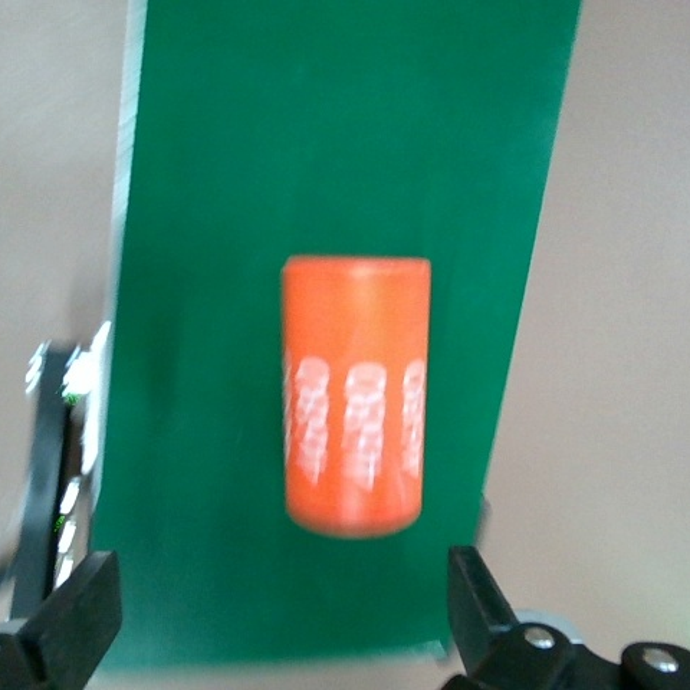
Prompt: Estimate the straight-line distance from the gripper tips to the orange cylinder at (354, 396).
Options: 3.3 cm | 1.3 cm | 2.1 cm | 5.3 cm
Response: 5.3 cm

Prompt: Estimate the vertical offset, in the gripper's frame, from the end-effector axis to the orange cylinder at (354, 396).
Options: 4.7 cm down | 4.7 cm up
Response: 4.7 cm up

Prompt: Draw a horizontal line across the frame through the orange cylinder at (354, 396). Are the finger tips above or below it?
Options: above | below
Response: below

